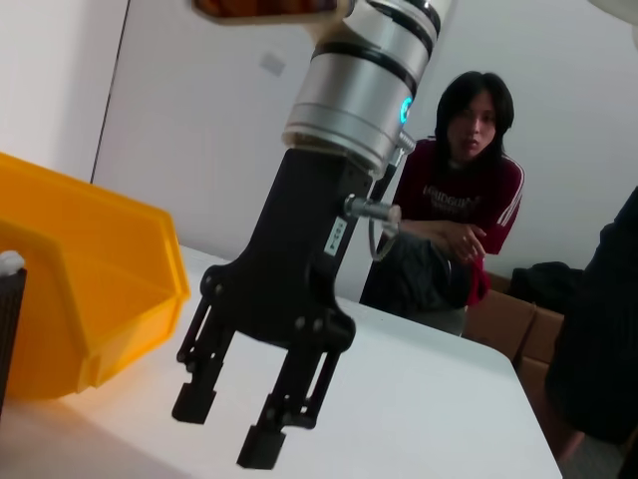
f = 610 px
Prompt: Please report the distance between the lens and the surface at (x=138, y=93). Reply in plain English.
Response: About 804mm from the camera.

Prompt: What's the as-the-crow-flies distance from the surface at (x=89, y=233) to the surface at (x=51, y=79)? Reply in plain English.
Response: Approximately 284mm.

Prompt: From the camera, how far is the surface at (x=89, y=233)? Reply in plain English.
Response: 493mm or so.

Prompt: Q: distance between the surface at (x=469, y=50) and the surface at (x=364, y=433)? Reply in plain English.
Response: My estimate is 2443mm.

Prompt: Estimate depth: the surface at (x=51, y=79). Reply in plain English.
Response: Around 687mm.

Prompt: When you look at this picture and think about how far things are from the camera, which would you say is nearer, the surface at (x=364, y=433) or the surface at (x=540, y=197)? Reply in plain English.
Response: The surface at (x=364, y=433) is closer to the camera.

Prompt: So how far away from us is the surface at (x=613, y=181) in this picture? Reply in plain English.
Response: 2730mm.

